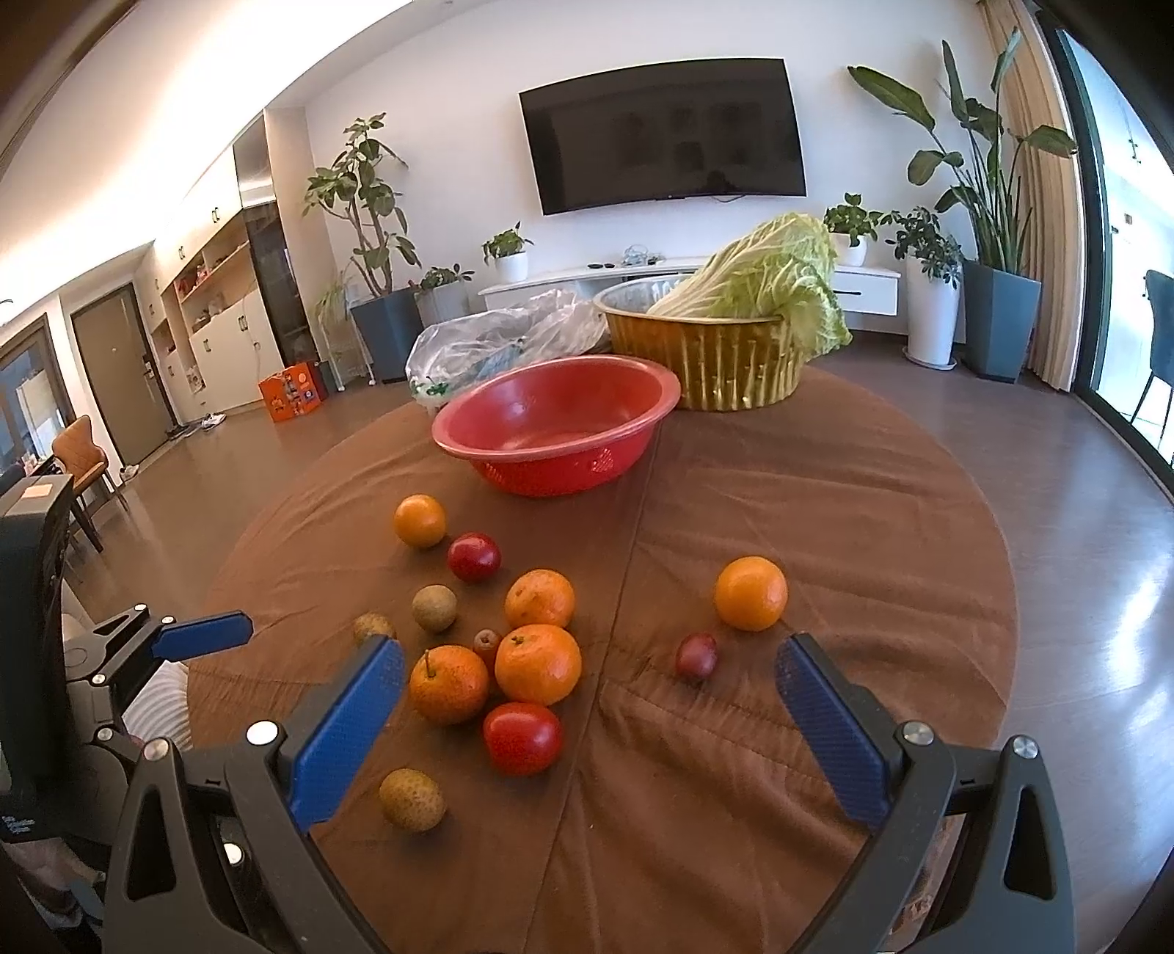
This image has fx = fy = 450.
If you reflected this image in a mirror held along its side edge, would the reflection show the small red fruit at <475, 558> to the right or left of the small orange at <752, 588>?
right
When swapping the small red fruit at <475, 558> and the small orange at <752, 588>, which object travels toward the right of the frame: the small orange at <752, 588> or the small red fruit at <475, 558>?
the small red fruit
